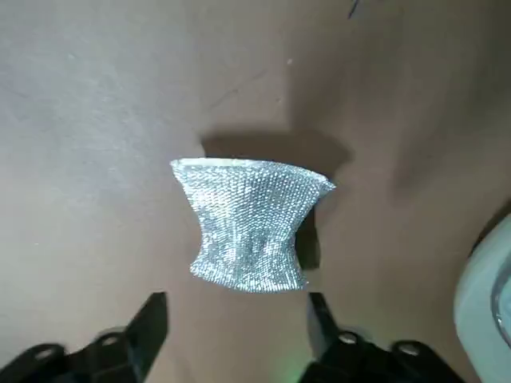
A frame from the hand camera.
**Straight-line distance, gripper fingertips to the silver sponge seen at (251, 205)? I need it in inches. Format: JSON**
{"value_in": 2.2}

